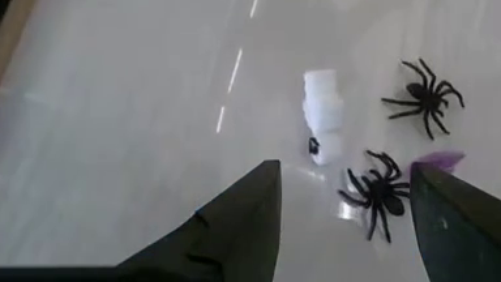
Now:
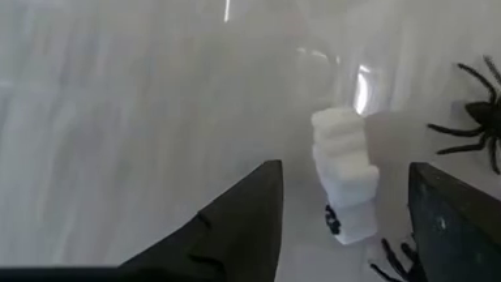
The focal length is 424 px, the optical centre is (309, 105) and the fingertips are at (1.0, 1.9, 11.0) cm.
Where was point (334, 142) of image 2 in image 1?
[317, 87]
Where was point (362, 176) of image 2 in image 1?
[333, 107]
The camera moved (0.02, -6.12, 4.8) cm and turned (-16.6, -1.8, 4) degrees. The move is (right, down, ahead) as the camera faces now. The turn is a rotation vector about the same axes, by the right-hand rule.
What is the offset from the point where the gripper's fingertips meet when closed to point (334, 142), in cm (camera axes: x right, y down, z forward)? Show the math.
Match in image 1: (317, 87)
Lens distortion: small
Without the rotation = (317, 87) rotated by (16.6, 1.8, -4) degrees = (325, -42)
Disparity in y = -42 - 142 = -184 px
Pixels from centre = -42 - 105 = -147 px
Depth = (focal length * move down - pixels from centre * move ahead) / disparity = (424 * (-6.12) - (-147) * 4.8) / (-184) = (-2594.88 - (-705.6)) / (-184) = -1889.28 / (-184) = 10.3 cm
Right of the camera = (x - centre x) * depth / focal length = (334 - 309) * 10.3 / 424 = 0.6 cm
Down from the camera = (y - centre y) * depth / focal length = (142 - 105) * 10.3 / 424 = 0.9 cm
From the fingertips = (right, down, depth) - fingertips = (0.6, 0.9, 10.3) - (1.0, 1.9, 11.0) = (-0.4, -1.0, -0.7) cm
Between the fingers? maybe
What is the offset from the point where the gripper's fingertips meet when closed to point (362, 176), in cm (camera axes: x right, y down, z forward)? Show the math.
Match in image 1: (333, 107)
Lens distortion: small
Without the rotation = (333, 107) rotated by (16.6, 1.8, -4) degrees = (343, -22)
Disparity in y = -22 - 176 = -198 px
Pixels from centre = -22 - 105 = -127 px
Depth = (focal length * move down - pixels from centre * move ahead) / disparity = (424 * (-6.12) - (-127) * 4.8) / (-198) = (-2594.88 - (-609.6)) / (-198) = -1985.28 / (-198) = 10.0 cm
Right of the camera = (x - centre x) * depth / focal length = (362 - 309) * 10.0 / 424 = 1.2 cm
Down from the camera = (y - centre y) * depth / focal length = (176 - 105) * 10.0 / 424 = 1.7 cm
From the fingertips = (right, down, depth) - fingertips = (1.2, 1.7, 10.0) - (1.0, 1.9, 11.0) = (0.2, -0.2, -1.0) cm
Between the fingers? yes
